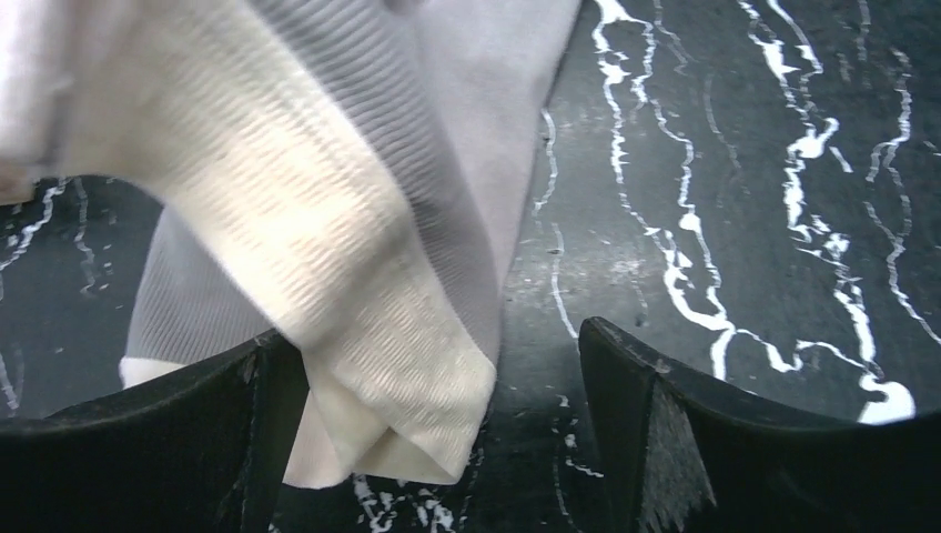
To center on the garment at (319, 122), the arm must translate left.
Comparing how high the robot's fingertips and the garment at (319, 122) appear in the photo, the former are lower.
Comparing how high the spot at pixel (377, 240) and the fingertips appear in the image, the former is higher.
